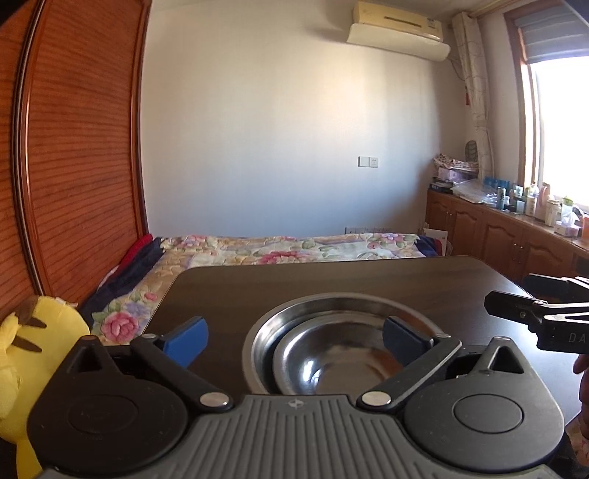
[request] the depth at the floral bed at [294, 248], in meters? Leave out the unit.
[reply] 1.37
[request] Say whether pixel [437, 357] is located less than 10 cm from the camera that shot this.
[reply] Yes
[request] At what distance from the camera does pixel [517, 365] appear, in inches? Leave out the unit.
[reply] 3
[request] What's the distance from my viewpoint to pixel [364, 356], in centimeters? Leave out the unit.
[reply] 24
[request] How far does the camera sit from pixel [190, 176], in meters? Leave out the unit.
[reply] 2.01
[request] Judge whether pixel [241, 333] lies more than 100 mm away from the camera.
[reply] Yes
